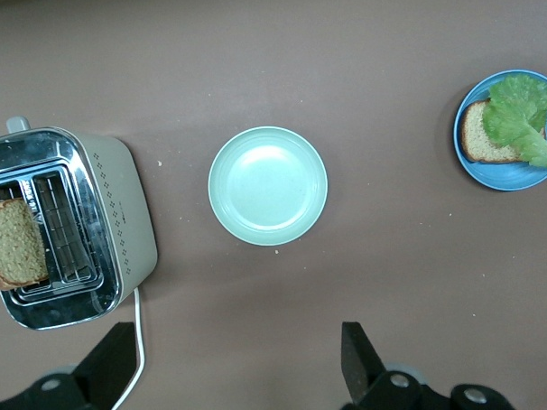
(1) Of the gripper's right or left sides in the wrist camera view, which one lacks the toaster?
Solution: Right
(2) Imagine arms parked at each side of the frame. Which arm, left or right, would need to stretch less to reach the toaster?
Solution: Left
